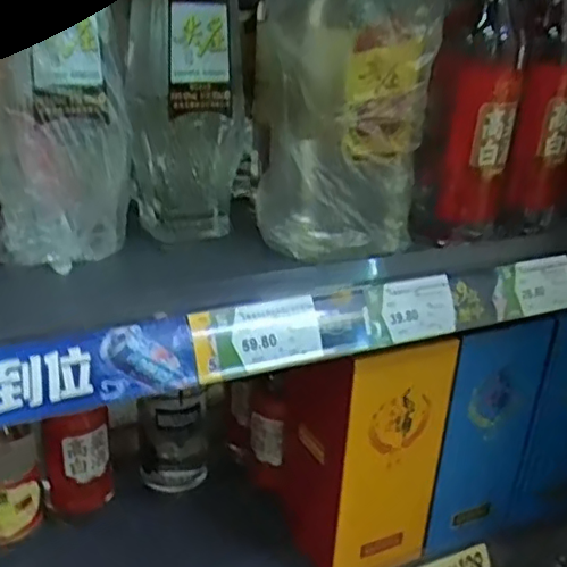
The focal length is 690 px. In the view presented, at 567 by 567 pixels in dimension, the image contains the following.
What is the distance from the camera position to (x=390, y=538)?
0.591m

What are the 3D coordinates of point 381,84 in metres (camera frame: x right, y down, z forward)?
(0.061, -0.123, 0.439)

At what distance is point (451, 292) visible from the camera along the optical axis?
0.478 m

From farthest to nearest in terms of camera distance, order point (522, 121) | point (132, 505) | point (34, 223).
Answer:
point (132, 505), point (522, 121), point (34, 223)

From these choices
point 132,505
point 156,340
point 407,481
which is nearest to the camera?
point 156,340

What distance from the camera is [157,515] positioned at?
0.661m

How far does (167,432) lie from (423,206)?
1.039 feet

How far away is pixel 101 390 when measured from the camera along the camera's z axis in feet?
1.227

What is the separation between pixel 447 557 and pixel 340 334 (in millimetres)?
320

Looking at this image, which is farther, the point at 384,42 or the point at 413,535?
the point at 413,535

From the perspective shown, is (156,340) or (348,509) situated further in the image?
(348,509)

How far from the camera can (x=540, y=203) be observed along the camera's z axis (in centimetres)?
55.5

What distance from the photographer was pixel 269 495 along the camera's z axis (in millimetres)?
665

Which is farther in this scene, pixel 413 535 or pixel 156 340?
pixel 413 535

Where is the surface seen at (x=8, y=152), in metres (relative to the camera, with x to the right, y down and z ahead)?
(-0.166, -0.079, 0.415)

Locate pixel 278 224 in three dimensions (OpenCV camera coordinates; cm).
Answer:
(-0.3, -4.0, 47.5)

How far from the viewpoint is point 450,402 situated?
0.557 meters

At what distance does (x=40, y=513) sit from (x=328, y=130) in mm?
436

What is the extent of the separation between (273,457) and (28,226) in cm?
33.0

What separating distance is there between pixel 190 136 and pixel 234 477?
35.4cm

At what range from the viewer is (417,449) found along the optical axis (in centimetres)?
55.9

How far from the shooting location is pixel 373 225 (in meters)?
0.476

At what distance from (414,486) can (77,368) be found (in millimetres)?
329
